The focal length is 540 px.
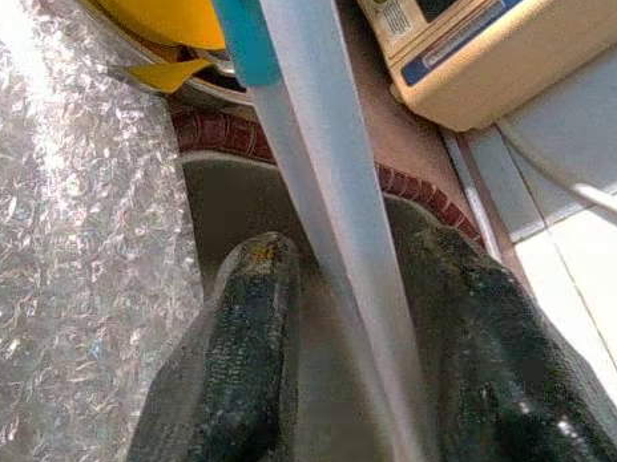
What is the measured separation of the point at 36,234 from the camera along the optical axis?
15.7cm

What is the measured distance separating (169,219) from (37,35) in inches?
3.29

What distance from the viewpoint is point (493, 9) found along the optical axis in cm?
37.2

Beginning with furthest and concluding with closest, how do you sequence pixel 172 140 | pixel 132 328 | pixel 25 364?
pixel 172 140
pixel 132 328
pixel 25 364

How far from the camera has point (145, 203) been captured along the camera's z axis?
7.47 inches

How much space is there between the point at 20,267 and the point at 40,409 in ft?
0.130

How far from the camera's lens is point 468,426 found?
0.064 metres

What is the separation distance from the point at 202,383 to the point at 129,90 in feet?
0.583

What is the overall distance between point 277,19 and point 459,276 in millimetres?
42

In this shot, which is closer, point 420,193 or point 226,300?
point 226,300

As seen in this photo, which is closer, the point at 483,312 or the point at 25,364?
the point at 483,312

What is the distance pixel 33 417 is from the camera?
5.22 inches

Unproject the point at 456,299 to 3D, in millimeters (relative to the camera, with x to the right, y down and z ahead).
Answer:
(20, 9, 71)

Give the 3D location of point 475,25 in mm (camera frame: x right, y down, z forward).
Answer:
(122, -150, 380)

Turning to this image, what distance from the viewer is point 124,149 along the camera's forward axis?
196 millimetres

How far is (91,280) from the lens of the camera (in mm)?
161

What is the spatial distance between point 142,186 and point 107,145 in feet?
0.063

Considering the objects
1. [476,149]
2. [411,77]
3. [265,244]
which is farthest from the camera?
[476,149]

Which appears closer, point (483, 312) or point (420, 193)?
point (483, 312)

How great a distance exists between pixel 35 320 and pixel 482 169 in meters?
0.482

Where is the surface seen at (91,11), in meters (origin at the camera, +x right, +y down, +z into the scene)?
(-0.081, -0.083, 0.201)

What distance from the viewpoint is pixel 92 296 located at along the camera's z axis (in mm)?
159

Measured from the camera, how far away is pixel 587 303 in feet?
1.528
